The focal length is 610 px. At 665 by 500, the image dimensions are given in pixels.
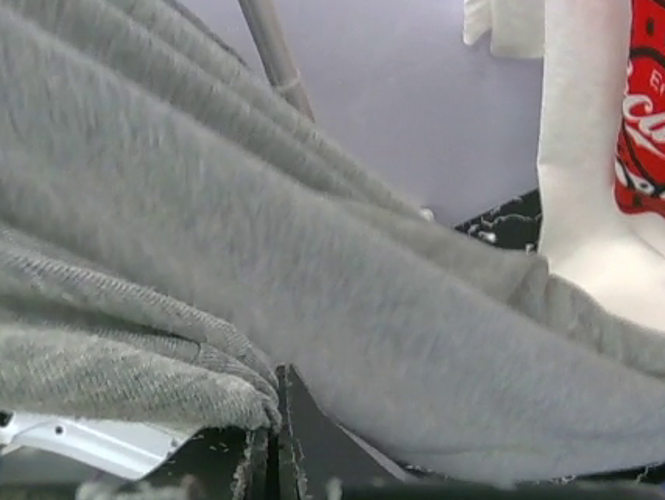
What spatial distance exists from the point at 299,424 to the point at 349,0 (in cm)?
54.7

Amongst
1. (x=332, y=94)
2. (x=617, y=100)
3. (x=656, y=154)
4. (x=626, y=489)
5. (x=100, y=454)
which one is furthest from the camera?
(x=332, y=94)

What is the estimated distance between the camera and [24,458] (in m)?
0.763

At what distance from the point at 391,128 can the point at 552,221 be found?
0.194 m

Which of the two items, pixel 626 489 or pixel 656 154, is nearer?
pixel 626 489

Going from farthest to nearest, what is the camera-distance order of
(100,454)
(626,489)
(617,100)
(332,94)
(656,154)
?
(332,94) → (617,100) → (656,154) → (100,454) → (626,489)

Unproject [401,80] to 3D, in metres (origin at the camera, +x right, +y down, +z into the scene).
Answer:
(0.069, -0.174, 0.648)

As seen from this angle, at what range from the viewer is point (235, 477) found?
76mm

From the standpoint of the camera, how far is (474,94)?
683mm

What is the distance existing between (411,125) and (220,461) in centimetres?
63.7

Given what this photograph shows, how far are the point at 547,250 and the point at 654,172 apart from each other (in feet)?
0.537

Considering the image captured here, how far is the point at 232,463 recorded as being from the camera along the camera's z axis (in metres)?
0.081

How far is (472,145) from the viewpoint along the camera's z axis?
0.726m

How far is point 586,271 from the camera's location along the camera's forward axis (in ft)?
2.159

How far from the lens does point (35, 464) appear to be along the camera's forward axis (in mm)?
750

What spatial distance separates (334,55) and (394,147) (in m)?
0.136

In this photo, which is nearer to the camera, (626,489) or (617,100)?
(626,489)

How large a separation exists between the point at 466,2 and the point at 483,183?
236 millimetres

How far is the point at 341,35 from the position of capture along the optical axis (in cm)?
59.9

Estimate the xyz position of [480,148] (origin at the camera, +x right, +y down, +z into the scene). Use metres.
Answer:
(0.170, -0.116, 0.732)

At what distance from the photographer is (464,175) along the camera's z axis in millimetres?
751

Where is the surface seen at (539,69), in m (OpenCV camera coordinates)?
(0.219, -0.192, 0.683)
